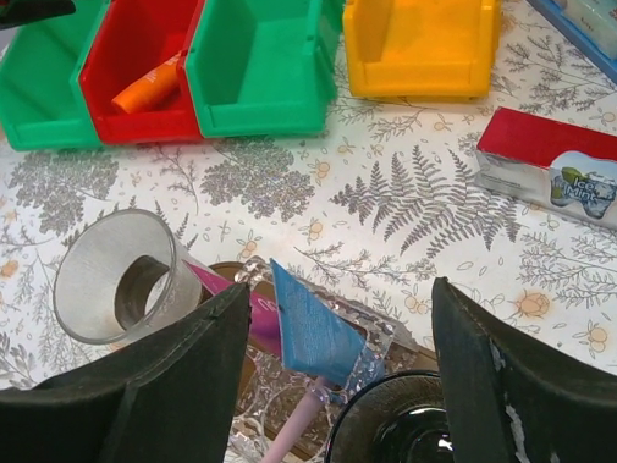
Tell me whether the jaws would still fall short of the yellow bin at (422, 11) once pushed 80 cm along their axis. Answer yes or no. No
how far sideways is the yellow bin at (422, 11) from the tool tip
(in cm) Right 7.7 cm
